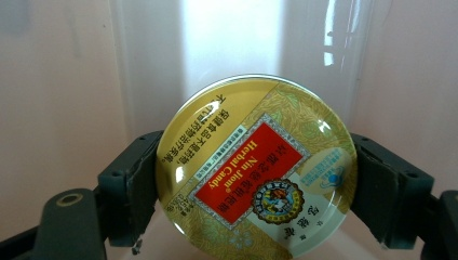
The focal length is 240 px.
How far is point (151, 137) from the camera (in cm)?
8.5
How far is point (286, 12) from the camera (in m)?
0.132
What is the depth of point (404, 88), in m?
0.148
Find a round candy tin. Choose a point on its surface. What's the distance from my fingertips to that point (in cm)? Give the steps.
Where the fingertips would meet: at (247, 143), depth ≈ 11.2 cm
Round candy tin: at (256, 161), depth ≈ 7.1 cm
Forward = object depth − fingertip depth = 7.1 − 11.2 = -4.1 cm
Right of the fingertips ≈ 0.0 cm
Down from the fingertips ≈ 0.3 cm
Straight-line distance = √(forward² + right² + down²) = √((-4.1)² + 0.0² + 0.3²) = 4.1 cm
